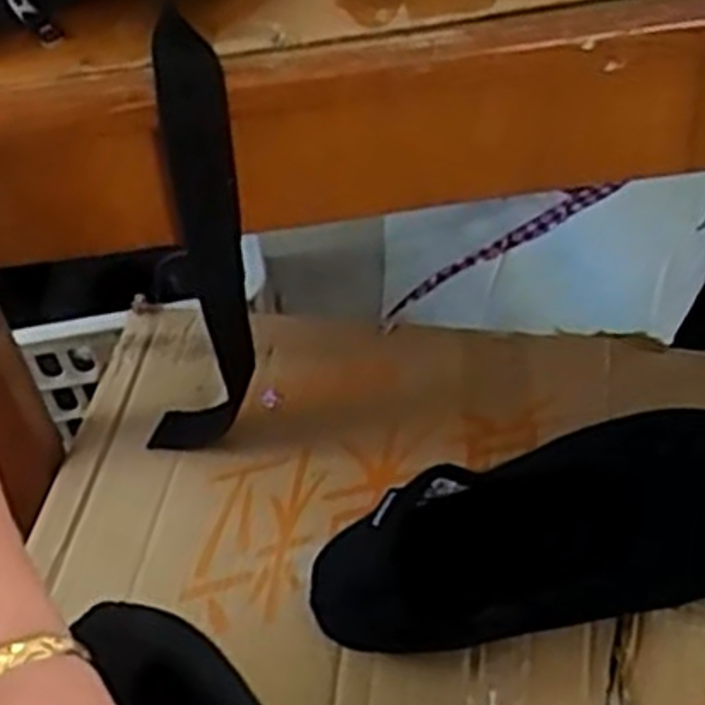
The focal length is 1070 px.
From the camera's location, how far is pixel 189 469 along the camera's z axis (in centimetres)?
67.5

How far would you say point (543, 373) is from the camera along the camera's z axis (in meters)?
0.69

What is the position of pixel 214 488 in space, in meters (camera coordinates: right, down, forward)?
(-0.085, 0.084, 0.661)

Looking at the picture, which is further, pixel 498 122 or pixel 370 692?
pixel 370 692

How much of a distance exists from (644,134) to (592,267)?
424mm

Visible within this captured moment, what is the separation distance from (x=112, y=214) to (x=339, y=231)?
2.134 feet

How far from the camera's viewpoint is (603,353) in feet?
2.32

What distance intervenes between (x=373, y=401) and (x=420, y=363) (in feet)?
0.15

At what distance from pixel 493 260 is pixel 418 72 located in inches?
21.71

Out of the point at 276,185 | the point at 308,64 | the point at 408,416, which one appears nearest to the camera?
the point at 308,64

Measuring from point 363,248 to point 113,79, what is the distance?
0.69m

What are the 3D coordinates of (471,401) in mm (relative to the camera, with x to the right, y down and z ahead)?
(76, 31, 680)

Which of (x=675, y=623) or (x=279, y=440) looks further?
(x=279, y=440)

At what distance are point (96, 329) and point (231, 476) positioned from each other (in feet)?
0.66

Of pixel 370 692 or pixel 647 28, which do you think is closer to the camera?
pixel 647 28

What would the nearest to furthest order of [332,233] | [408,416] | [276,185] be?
[276,185] < [408,416] < [332,233]

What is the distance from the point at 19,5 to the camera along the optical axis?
0.51 metres

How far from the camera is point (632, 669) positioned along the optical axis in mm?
567

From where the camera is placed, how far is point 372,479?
0.65 meters

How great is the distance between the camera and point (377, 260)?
1163 millimetres

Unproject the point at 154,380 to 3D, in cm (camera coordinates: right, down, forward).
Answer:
(-13.9, 2.0, 75.4)

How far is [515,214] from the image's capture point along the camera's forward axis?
3.581 feet

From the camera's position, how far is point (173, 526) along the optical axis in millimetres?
656
